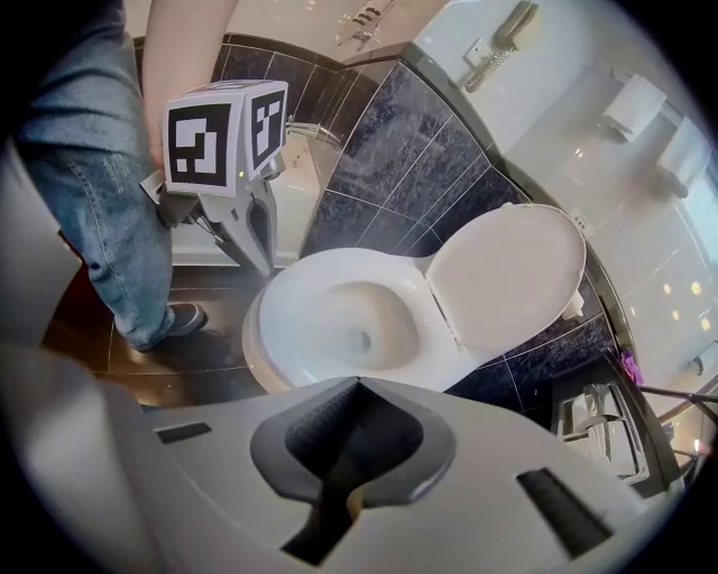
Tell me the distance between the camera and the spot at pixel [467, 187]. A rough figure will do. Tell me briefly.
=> Approximately 606 mm.
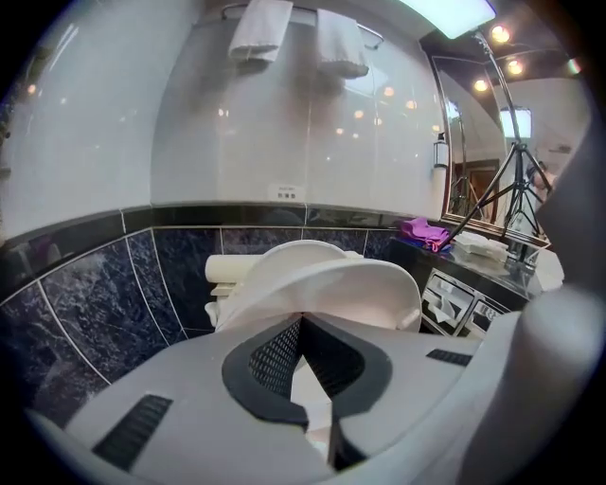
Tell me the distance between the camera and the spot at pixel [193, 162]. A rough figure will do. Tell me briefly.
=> Approximately 298 mm.
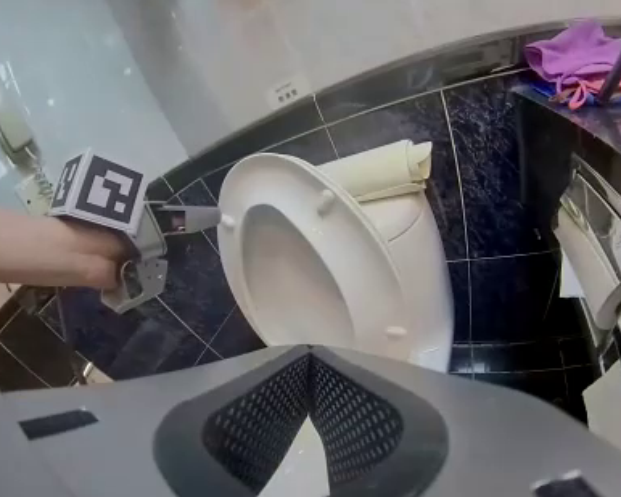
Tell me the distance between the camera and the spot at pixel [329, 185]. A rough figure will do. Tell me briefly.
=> Approximately 311 mm.
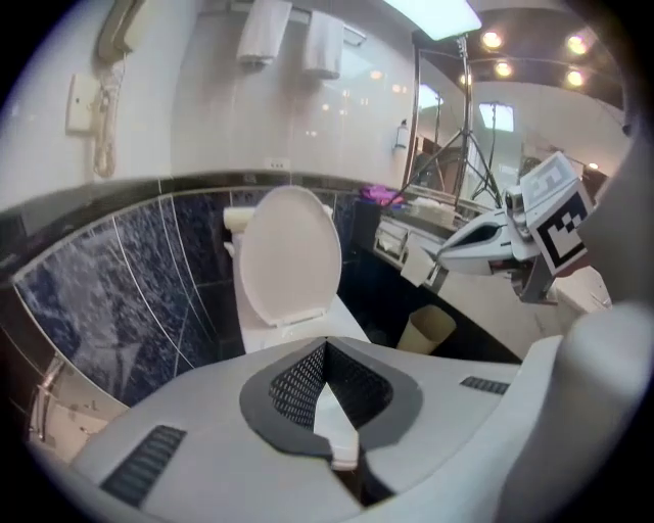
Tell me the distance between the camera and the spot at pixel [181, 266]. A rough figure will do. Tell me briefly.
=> Approximately 477 mm.
